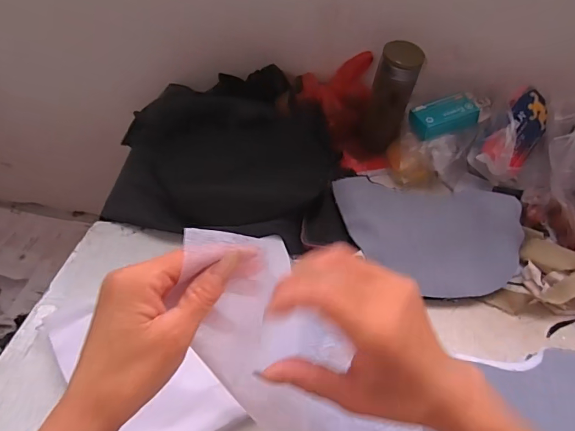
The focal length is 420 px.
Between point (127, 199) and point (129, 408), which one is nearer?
point (129, 408)

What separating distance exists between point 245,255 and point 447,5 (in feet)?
2.034

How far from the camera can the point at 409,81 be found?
24.30 inches

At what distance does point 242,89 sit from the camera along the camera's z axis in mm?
766

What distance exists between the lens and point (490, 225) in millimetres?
569

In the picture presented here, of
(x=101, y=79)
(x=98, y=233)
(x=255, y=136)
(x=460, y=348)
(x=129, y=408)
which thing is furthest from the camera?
(x=101, y=79)

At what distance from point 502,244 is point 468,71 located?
33.0cm

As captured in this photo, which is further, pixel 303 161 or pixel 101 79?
pixel 101 79

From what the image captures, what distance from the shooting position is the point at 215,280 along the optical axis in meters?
0.264

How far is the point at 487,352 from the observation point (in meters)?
0.502

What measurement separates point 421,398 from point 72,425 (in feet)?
0.601

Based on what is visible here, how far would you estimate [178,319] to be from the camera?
0.797 ft

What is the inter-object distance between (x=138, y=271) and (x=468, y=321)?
436mm

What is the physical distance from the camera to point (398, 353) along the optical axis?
0.709 feet

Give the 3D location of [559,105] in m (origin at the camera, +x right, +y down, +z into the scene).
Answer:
(0.402, -0.162, 0.574)

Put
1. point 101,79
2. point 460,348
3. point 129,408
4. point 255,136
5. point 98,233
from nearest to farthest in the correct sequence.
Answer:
point 129,408
point 460,348
point 98,233
point 255,136
point 101,79

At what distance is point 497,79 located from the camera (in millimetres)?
683

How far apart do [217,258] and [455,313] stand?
0.386m

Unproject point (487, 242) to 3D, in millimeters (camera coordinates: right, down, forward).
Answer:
(278, 37, 554)

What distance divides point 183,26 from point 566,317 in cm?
149.4

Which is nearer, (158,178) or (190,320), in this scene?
(190,320)

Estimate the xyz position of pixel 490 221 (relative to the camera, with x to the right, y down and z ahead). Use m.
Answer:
(0.292, 0.009, 0.571)

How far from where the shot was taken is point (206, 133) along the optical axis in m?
0.679
